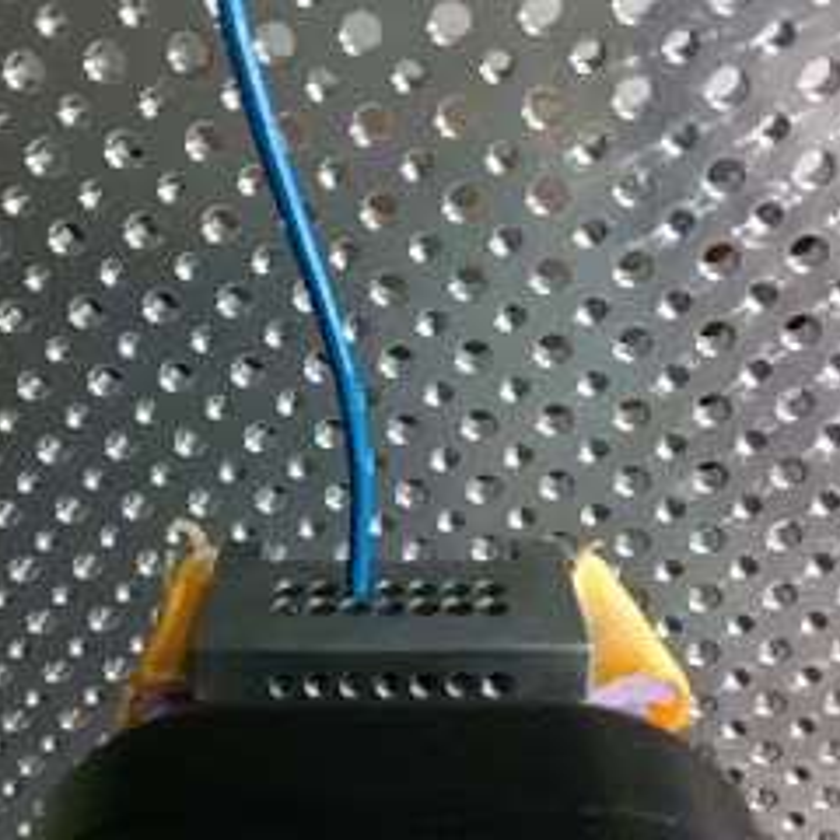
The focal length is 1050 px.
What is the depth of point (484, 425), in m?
0.288
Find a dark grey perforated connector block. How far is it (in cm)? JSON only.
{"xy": [463, 635], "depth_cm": 10.2}
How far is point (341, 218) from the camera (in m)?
0.259
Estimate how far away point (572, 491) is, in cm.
29.0
